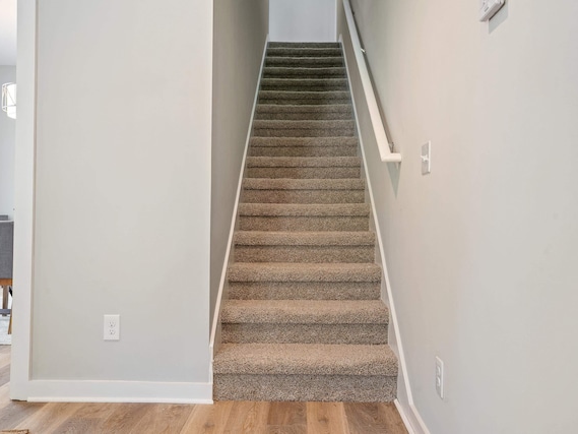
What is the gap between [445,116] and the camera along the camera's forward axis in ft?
4.42

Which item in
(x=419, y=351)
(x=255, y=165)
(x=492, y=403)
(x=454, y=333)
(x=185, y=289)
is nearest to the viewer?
(x=492, y=403)

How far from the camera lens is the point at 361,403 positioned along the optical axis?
6.23 ft

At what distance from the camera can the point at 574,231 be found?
705mm

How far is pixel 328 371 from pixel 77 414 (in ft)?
3.58

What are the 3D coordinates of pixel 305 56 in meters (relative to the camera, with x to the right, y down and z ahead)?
(0.19, -1.89, 4.93)

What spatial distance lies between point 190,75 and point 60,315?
49.3 inches

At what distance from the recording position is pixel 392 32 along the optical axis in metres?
2.17

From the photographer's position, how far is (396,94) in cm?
203

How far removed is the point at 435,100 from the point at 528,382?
37.7 inches

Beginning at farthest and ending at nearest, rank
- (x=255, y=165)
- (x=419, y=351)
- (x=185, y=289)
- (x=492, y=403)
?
(x=255, y=165) > (x=185, y=289) > (x=419, y=351) > (x=492, y=403)

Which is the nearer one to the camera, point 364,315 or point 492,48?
point 492,48

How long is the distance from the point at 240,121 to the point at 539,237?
2.38m

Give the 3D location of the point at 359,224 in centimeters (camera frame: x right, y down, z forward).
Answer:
(47, 5, 279)

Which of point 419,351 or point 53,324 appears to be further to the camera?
point 53,324

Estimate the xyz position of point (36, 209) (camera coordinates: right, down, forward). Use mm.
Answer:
(-1158, -33, 1959)

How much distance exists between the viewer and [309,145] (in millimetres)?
3488

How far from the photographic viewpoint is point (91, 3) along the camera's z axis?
1.95m

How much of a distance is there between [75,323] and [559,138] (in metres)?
2.00

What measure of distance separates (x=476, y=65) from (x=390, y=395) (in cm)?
146

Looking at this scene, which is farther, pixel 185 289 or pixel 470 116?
pixel 185 289

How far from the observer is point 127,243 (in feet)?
6.39

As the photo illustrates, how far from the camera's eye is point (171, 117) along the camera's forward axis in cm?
195
